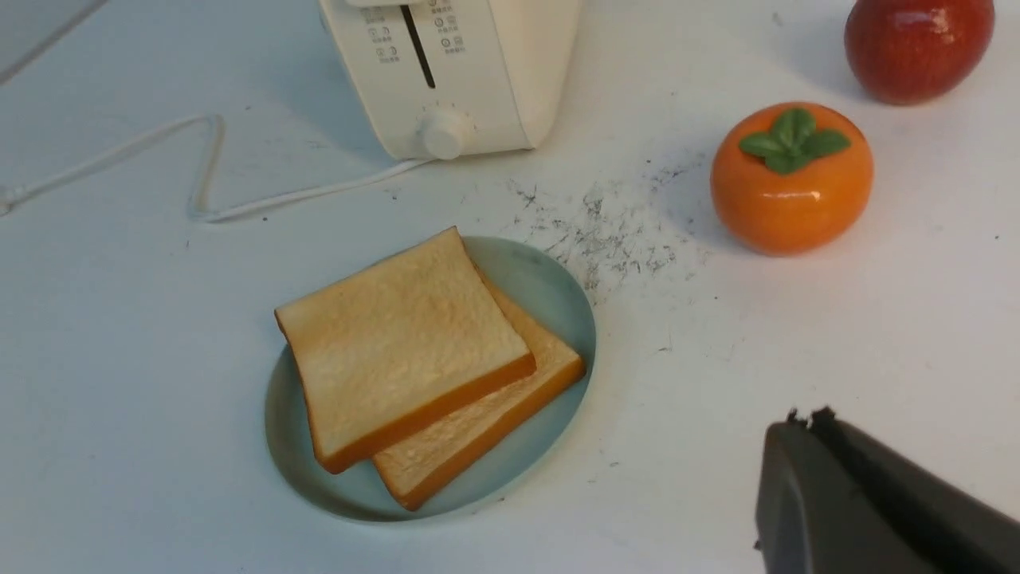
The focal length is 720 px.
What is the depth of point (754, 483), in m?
0.324
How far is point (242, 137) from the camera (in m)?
0.620
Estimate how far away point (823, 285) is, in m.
0.388
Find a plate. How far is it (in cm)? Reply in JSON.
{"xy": [348, 493], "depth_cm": 36.3}
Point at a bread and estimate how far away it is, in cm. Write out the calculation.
Location: (405, 341)
Endpoints: (304, 393), (492, 295)
Size in pixels = sqrt((492 - 304)**2 + (393 - 295)**2) = 212 px
True size ~ 10.8 cm
Depth = focal length * true size / size in pixels = 720 * 10.8 / 212 = 36.7 cm
